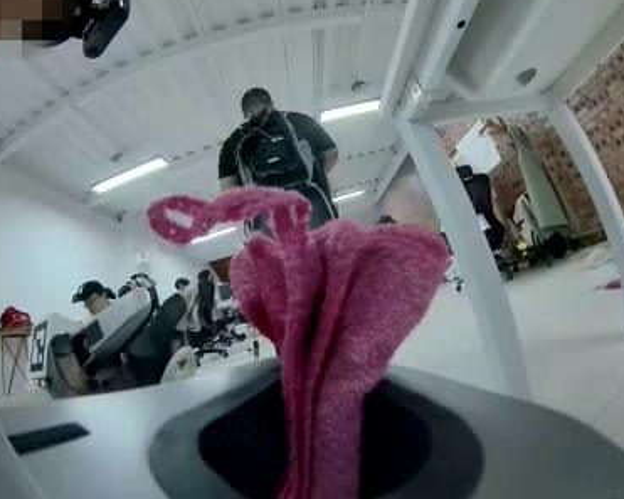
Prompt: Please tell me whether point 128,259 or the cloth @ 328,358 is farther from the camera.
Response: point 128,259

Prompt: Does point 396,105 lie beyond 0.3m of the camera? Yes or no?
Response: yes

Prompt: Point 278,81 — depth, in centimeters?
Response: ~265.2cm

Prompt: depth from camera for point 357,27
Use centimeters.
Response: ~210.3cm

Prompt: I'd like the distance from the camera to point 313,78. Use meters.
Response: ~2.734m

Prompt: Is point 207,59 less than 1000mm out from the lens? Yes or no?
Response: no

